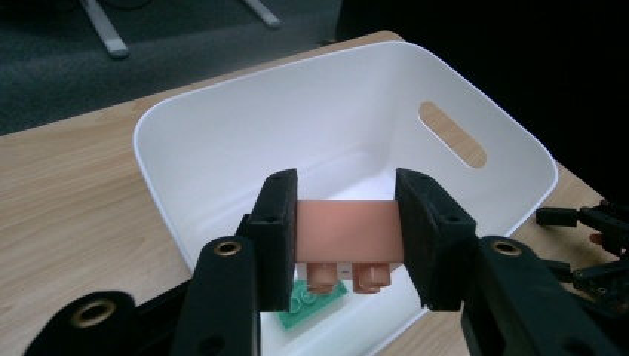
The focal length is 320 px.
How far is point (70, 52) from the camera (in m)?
1.26
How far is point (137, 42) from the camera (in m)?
1.38
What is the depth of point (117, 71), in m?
1.26
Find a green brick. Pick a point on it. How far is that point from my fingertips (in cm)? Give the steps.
Where the fingertips would meet: at (344, 196), depth ≈ 11.2 cm
Green brick: at (309, 303), depth ≈ 27.1 cm
Forward = object depth - fingertip depth = 27.1 - 11.2 = 15.9 cm
Right of the fingertips ≈ -1.4 cm
Down from the fingertips ≈ 9.9 cm
Straight-line distance = √(forward² + right² + down²) = √(15.9² + (-1.4)² + 9.9²) = 18.8 cm
